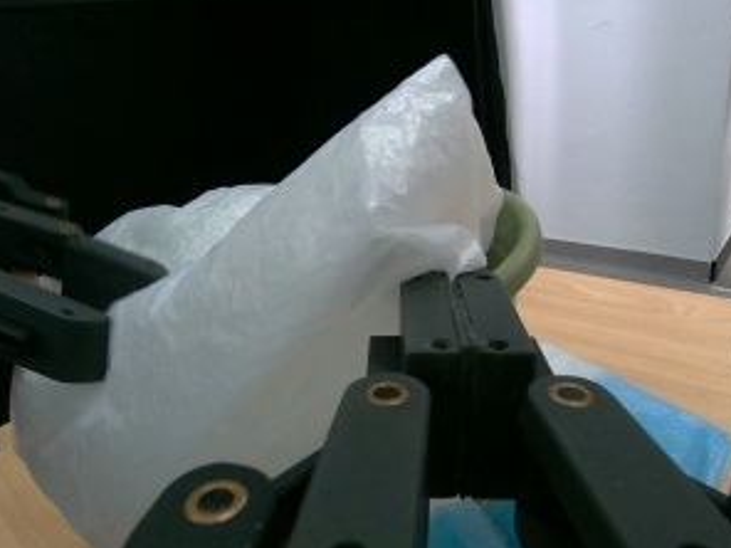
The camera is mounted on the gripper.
- i need the depth for the spot at <55, 104>
(in centimeters) Number only.
= 109
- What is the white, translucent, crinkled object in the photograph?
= A plastic bag
- Is the bag @ <297, 314> farther from the camera than the spot at <472, 349>? Reply YES or NO.
= YES.
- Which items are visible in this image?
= Black grippers, a white plastic bag, a green rimmed object, blue plastic material, a wooden surface
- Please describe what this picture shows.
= Black robotic grippers hold a white plastic bag over a green, round-rimmed object on a light wooden surface, with blue plastic material lying nearby.
